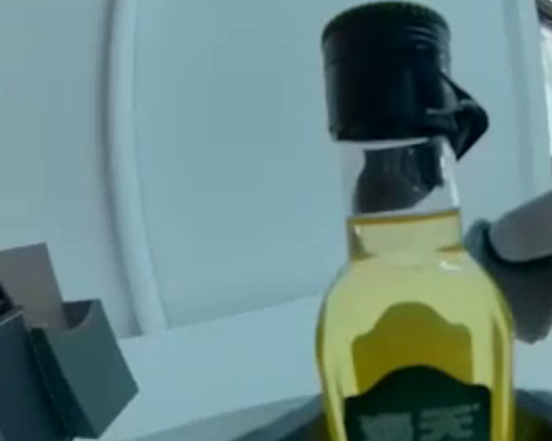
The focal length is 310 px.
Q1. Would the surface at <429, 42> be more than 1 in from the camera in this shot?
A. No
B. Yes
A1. B

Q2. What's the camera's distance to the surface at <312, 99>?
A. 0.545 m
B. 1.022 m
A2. A

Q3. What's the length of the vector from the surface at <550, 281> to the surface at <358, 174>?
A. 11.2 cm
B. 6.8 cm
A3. A

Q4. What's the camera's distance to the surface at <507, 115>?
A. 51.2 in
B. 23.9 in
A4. B

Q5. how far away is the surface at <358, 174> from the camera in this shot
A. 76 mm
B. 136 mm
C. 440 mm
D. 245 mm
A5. A

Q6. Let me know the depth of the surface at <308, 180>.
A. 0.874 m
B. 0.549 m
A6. B

